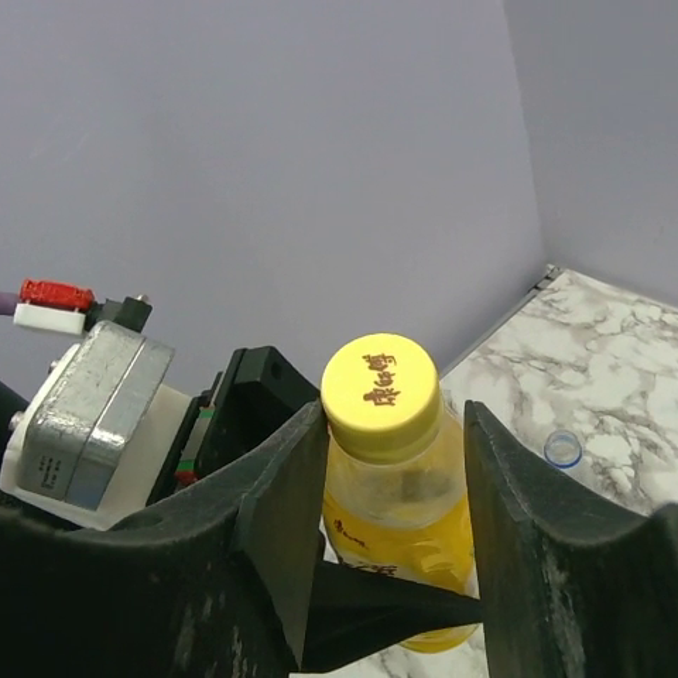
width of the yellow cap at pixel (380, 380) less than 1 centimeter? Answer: No
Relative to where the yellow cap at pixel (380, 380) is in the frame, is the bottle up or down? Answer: Down
